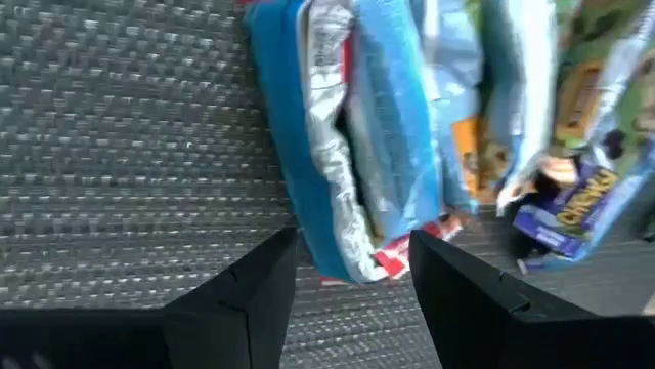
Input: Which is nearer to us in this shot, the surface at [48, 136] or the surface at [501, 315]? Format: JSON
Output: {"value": "surface at [501, 315]"}
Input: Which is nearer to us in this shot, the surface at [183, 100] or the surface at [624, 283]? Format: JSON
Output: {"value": "surface at [183, 100]"}
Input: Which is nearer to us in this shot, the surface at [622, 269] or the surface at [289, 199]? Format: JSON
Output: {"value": "surface at [289, 199]"}
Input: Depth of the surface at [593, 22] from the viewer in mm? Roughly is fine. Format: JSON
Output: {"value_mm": 134}
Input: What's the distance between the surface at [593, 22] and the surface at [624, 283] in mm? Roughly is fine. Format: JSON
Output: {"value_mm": 301}
